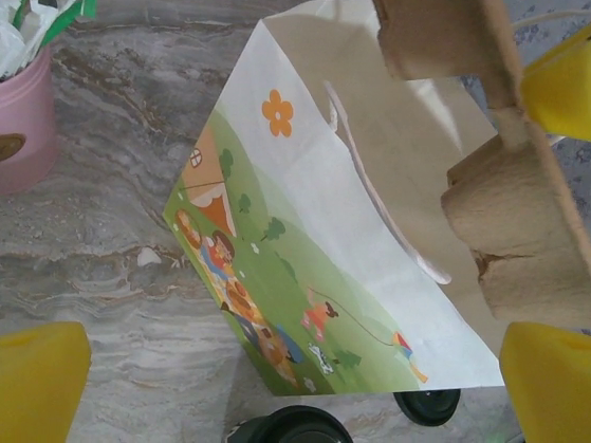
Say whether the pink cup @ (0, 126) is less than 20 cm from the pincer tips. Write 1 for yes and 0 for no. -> 0
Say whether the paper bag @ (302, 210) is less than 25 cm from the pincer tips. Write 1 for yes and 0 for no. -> 1
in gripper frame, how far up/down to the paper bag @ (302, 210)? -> down by 3.8 cm
